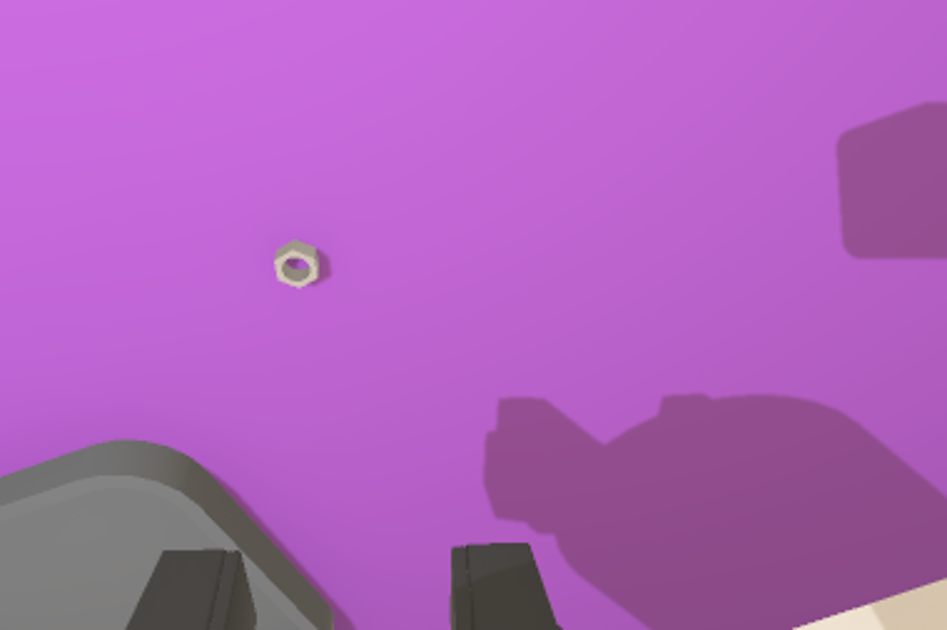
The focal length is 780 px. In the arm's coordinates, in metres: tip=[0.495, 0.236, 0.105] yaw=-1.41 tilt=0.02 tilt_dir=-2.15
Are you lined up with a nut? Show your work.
Nut: at (290, 272)
Spot straight below the gripper: (366, 236)
Gap right in the picture ~ -0.019 m
Gap up in the picture ~ -0.008 m
Picture right, in the arm's axes = (cos(yaw), sin(yaw)) = (cos(-1.41), sin(-1.41)) = (0.160, -0.987)
Picture up, in the arm's axes = (-sin(yaw), cos(yaw)) = (0.987, 0.160)
Move = gap right * picture right + gap up * picture up = -0.019 * (0.160, -0.987) + (-0.008) * (0.987, 0.160) = (-0.011, 0.017) m
Target = tip + move = (0.495, 0.236) + (-0.011, 0.017) = (0.484, 0.253) m
Length of the move = sqrt((-0.011)**2 + 0.017**2) = 0.02025 m
Lined up (within 0.02 m)? 0.02025 >= 0.02, so no
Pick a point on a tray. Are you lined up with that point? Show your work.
Tray: at (61, 571)
Spot straight below the gripper: (366, 236)
Gap right in the picture ~ -0.110 m
Gap up in the picture ~ -0.126 m
Picture right, in the arm's axes = (cos(yaw), sin(yaw)) = (cos(-1.41), sin(-1.41)) = (0.160, -0.987)
Picture up, in the arm's axes = (-sin(yaw), cos(yaw)) = (0.987, 0.160)
Move = gap right * picture right + gap up * picture up = -0.110 * (0.160, -0.987) + (-0.126) * (0.987, 0.160) = (-0.142, 0.088) m
Target = tip + move = (0.495, 0.236) + (-0.142, 0.088) = (0.353, 0.324) m
Length of the move = sqrt((-0.142)**2 + 0.088**2) = 0.167 m
Lined up (within 0.02 m)? 0.167 >= 0.02, so no
